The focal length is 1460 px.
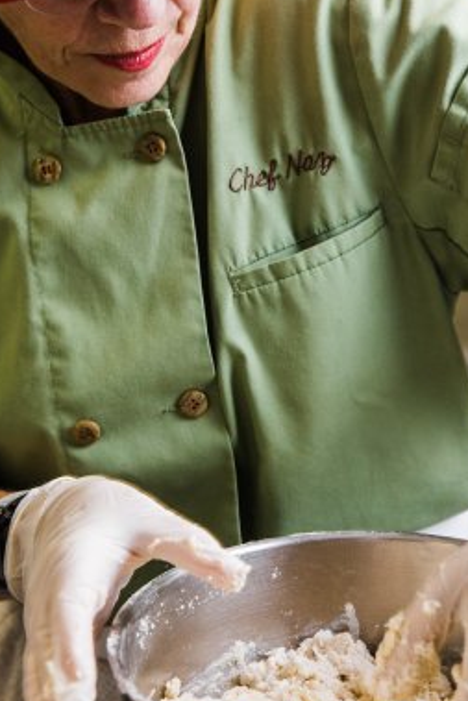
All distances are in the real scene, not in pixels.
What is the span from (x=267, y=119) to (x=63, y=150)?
18cm

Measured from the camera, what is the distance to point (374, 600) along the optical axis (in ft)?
3.59

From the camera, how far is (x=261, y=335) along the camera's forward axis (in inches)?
50.7

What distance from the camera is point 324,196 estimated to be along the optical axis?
127 cm

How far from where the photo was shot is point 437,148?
1.23 meters

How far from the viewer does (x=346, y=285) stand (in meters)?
1.29

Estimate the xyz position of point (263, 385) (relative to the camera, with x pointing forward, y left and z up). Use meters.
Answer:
(1.29, -0.03, -0.03)

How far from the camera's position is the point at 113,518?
1029mm

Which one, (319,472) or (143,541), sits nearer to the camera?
(143,541)

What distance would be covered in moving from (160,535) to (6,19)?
456 millimetres

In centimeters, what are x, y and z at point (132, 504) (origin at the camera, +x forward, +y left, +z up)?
(104, 7, -11)

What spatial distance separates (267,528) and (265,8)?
0.47 m

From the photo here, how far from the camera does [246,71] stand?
127 cm

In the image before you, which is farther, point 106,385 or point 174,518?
point 106,385

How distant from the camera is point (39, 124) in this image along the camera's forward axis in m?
1.25

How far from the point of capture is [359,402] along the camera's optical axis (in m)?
1.31

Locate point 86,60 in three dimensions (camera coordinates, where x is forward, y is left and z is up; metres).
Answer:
(1.14, 0.12, 0.23)

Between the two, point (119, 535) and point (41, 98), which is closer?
point (119, 535)

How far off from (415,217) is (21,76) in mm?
368

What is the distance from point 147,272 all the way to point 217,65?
7.5 inches

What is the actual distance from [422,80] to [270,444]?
0.34 meters
